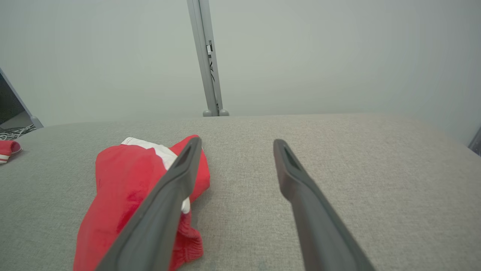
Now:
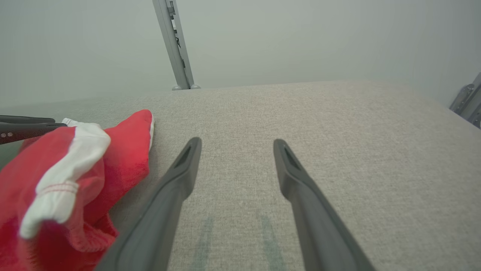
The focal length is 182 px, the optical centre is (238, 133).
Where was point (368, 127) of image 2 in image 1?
[383, 158]
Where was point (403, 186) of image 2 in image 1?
[412, 210]
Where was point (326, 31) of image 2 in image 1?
[346, 67]
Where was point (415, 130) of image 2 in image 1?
[426, 163]
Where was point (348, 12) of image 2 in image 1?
[366, 51]
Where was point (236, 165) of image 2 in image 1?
[272, 185]
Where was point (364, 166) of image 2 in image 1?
[379, 192]
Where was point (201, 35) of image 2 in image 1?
[233, 68]
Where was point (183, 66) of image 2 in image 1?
[215, 93]
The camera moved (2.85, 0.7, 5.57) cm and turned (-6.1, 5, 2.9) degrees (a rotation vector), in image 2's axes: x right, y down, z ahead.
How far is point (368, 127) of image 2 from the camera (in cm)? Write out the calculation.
In image 1: (383, 158)
Lens distortion: too large to triangulate
Depth by eye ≈ 23.0 cm
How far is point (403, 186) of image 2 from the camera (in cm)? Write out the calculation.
In image 1: (412, 210)
Lens distortion: too large to triangulate
Depth by eye ≈ 16.3 cm
